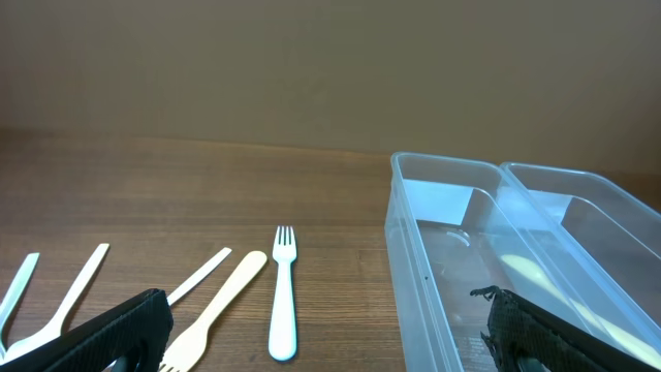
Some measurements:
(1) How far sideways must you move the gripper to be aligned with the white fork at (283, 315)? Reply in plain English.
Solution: The lateral offset of the white fork at (283, 315) from the gripper fingertips is 4.2 cm to the left.
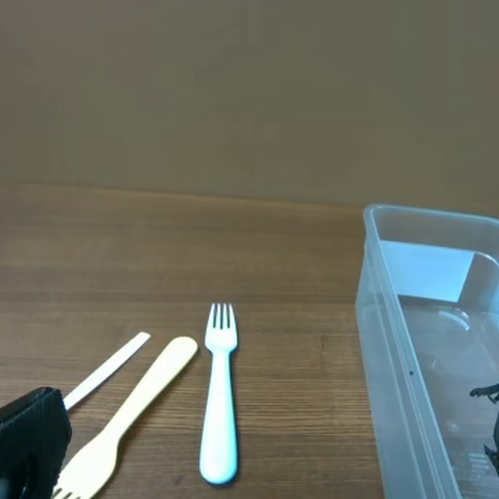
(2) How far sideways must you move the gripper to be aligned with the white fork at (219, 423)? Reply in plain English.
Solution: The lateral offset of the white fork at (219, 423) from the gripper fingertips is 4.2 cm to the left.
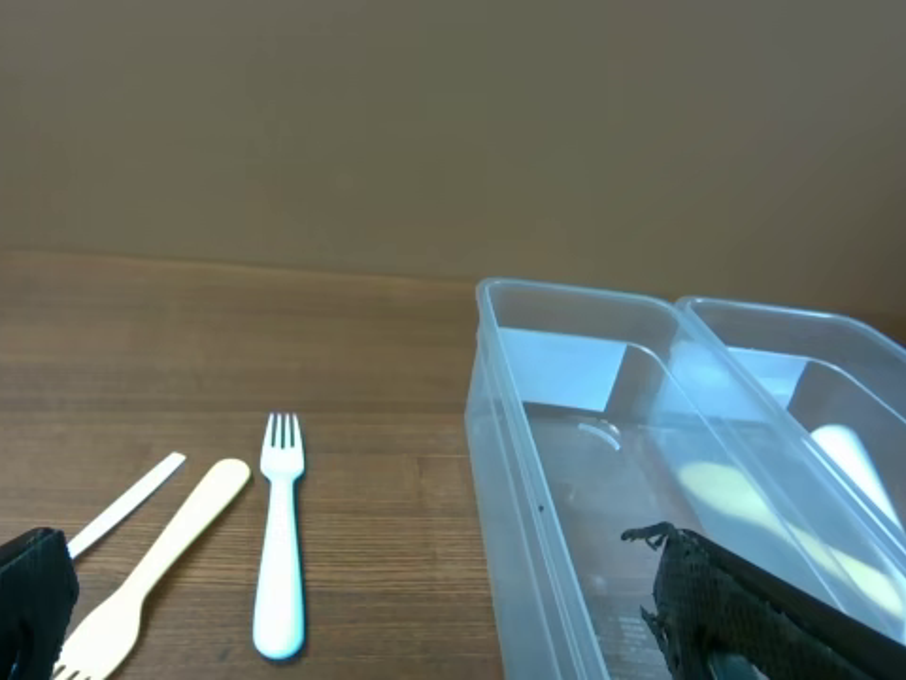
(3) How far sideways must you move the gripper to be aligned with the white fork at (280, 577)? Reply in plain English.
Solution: The lateral offset of the white fork at (280, 577) from the gripper fingertips is 4.2 cm to the left.
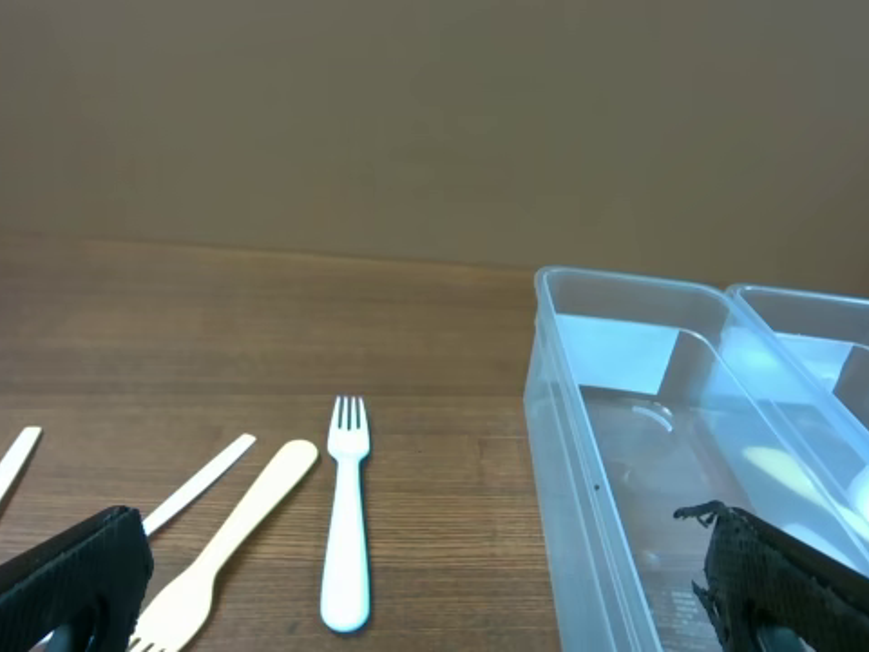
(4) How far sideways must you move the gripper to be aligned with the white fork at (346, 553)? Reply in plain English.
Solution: The lateral offset of the white fork at (346, 553) from the gripper fingertips is 4.2 cm to the left.
